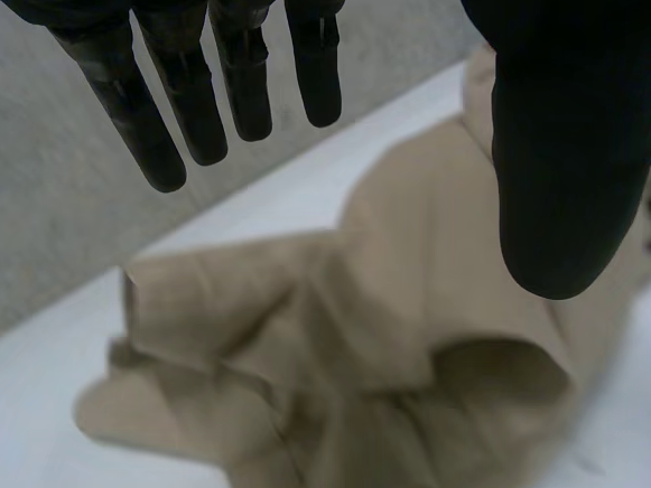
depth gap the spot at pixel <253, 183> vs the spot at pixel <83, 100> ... 5.8 inches
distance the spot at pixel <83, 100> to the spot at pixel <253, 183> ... 11.4 inches
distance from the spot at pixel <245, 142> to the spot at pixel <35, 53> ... 12.7 inches
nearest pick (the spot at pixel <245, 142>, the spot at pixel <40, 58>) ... the spot at pixel <40, 58>
